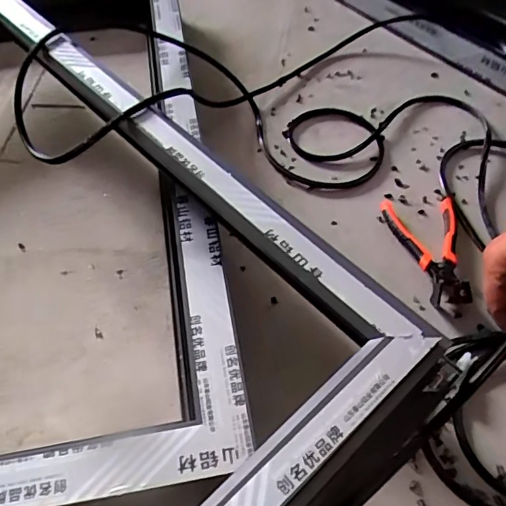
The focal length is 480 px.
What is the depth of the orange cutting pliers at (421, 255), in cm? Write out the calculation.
Edges: (446, 196), (467, 303)
Physical span across the view: about 14.1 cm
Apparent span = sqrt((467 - 446)^2 + (303 - 196)^2) = 109 px
Depth = focal length * physical span / apparent span = 480 * 14.1 / 109 = 62.1 cm
